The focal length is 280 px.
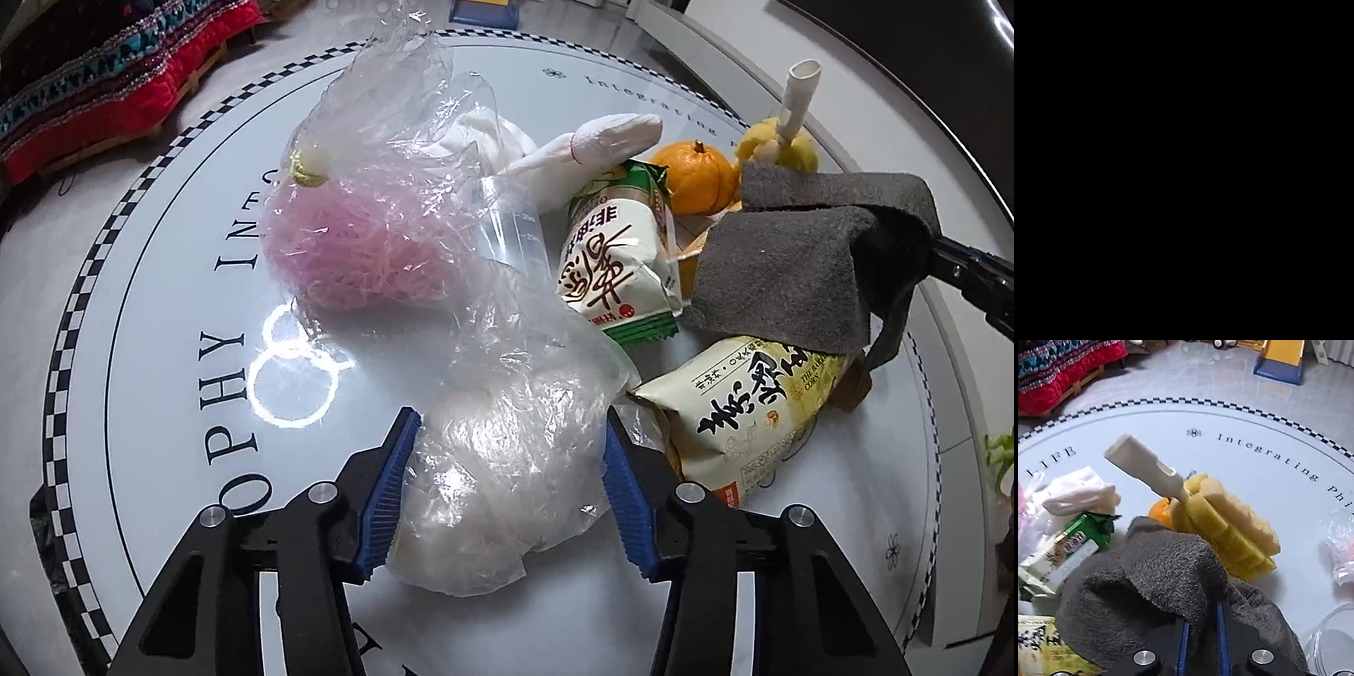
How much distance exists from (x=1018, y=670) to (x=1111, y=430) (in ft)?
1.206

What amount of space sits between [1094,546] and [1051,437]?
11.57 inches

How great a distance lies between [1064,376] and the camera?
1.289m

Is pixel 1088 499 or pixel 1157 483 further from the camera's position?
pixel 1088 499

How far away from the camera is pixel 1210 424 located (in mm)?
443

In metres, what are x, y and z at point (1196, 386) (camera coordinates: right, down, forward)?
(0.060, -0.769, 1.617)

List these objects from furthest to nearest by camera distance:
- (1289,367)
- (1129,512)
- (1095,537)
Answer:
(1289,367) > (1129,512) > (1095,537)

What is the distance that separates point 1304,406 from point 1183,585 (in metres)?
1.758

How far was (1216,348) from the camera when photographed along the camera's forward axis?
2376 mm

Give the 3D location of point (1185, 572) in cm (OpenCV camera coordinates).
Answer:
(0.0, 2.6, 10.9)

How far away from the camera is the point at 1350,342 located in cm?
238.8

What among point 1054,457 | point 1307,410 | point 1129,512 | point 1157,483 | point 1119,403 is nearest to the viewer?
point 1157,483

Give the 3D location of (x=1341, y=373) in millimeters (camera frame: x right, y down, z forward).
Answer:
(1623, -1505, 2354)

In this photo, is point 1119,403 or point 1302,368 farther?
point 1302,368

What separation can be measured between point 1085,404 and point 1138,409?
1149 mm

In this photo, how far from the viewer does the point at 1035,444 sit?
1.329 feet

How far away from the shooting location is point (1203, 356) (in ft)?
7.111

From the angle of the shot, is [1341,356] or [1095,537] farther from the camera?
[1341,356]

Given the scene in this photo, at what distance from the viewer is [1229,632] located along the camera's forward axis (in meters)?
0.090

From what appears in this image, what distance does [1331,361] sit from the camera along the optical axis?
2667 mm

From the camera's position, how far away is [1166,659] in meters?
0.078

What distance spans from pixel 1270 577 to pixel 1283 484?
146mm

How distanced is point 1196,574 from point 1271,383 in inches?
78.83
